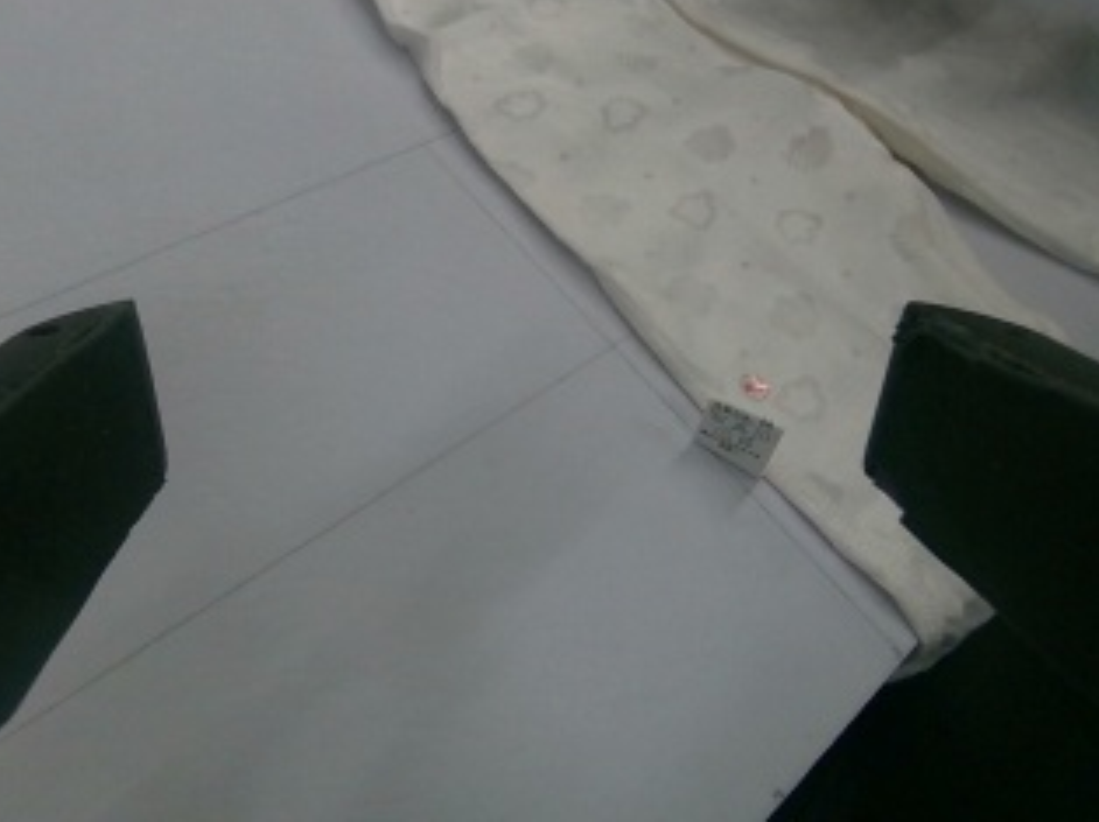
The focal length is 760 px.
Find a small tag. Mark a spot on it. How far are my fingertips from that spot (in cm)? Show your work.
Where the fingertips would meet: pixel (495, 369), depth ≈ 10.8 cm
Small tag: pixel (736, 438), depth ≈ 19.5 cm
Forward = object depth − fingertip depth = 19.5 − 10.8 = 8.7 cm
Right of the fingertips ≈ 6.6 cm
Down from the fingertips ≈ 1.4 cm
Straight-line distance = √(forward² + right² + down²) = √(8.7² + 6.6² + 1.4²) = 11.0 cm
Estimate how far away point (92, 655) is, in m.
0.154
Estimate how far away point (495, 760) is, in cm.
15.7
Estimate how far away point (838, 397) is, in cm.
21.9
